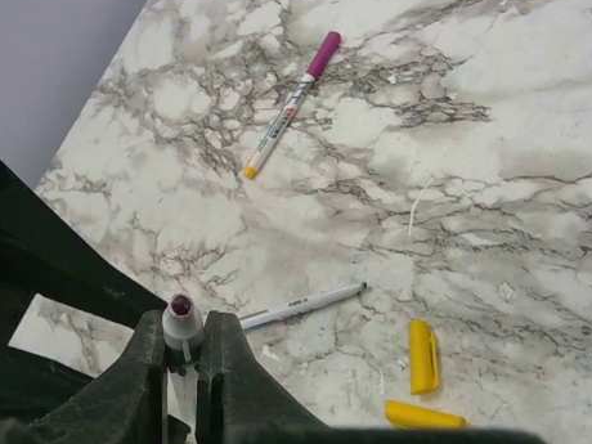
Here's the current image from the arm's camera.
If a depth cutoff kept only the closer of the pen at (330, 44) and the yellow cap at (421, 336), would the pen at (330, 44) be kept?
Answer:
no
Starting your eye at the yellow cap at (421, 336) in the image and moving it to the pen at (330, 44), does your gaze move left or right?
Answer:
left
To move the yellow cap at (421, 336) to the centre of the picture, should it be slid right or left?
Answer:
left
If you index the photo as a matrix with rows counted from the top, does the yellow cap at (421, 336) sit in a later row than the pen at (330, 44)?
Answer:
yes
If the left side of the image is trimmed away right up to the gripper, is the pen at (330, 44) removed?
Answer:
no
